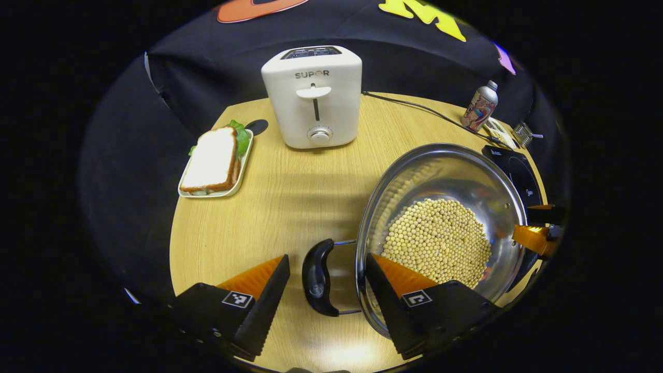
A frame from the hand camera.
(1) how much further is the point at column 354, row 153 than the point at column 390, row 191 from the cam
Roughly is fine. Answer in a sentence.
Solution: Relative to the point at column 390, row 191, the point at column 354, row 153 is further back by 0.09 m.
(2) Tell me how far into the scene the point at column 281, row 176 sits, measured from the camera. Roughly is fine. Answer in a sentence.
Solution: The estimated depth of the point at column 281, row 176 from the camera is 0.23 m.
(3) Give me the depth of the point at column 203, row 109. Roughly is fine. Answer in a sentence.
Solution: From the lens, the point at column 203, row 109 is about 0.37 m away.
